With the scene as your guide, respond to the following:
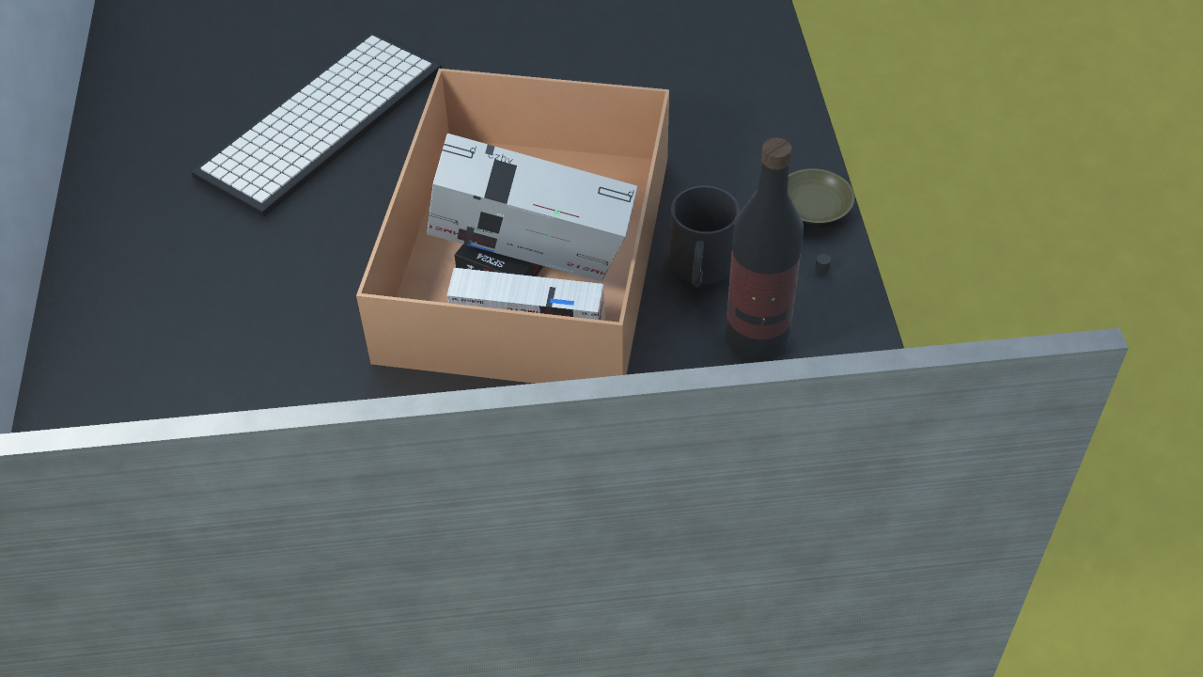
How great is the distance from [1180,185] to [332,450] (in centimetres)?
237.5

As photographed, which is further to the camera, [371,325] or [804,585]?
[371,325]

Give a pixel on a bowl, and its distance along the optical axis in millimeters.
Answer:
[820,196], 1864 millimeters

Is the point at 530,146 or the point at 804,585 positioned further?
the point at 530,146

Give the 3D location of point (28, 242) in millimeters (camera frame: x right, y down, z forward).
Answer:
(-700, -118, 1761)

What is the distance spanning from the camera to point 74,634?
1.25m

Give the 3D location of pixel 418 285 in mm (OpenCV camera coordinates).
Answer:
(-225, -65, 1774)

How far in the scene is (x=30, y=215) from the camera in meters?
1.78

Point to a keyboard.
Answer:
[316, 124]

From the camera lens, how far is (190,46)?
2.09 metres

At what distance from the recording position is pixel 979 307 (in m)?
2.76

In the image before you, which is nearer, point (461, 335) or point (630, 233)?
point (461, 335)

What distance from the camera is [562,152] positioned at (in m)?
1.93

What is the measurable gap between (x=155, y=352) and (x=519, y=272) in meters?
0.44

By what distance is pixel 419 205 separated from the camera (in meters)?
1.82

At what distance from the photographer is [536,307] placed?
1.62 metres

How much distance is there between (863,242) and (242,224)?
793mm

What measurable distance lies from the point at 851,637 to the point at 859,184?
1.71 metres

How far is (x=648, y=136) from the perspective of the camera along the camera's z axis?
1887 mm
